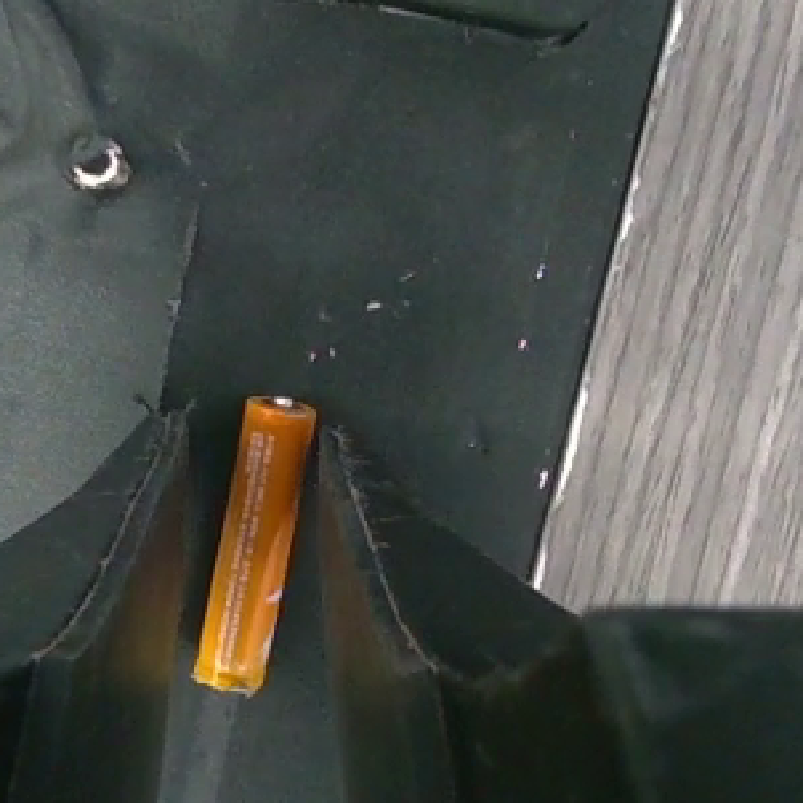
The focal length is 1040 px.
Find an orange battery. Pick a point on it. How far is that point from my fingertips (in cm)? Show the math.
Where the fingertips would meet: pixel (247, 444), depth: about 14.9 cm
Orange battery: pixel (277, 426), depth: about 14.8 cm
Ahead = object depth - fingertip depth = 14.8 - 14.9 = -0.1 cm
Right of the fingertips: about 0.4 cm
Down from the fingertips: about -0.3 cm
Straight-line distance = sqrt(ahead^2 + right^2 + down^2) = sqrt((-0.1)^2 + 0.4^2 + (-0.3)^2) = 0.5 cm
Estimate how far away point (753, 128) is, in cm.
14.9
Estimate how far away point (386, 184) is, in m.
0.148
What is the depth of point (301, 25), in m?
0.145
